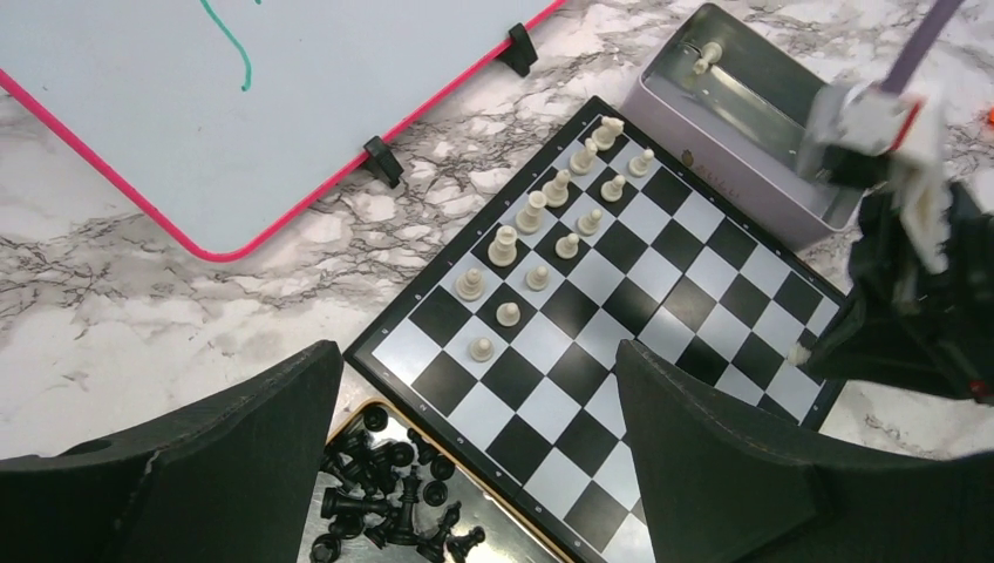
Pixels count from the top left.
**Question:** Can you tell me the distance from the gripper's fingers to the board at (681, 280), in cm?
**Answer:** 26.5 cm

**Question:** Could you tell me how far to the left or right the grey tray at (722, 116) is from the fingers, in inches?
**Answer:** right by 7.9 in

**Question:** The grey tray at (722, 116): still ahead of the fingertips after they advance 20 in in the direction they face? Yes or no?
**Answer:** no

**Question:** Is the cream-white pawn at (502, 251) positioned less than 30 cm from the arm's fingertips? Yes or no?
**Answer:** yes

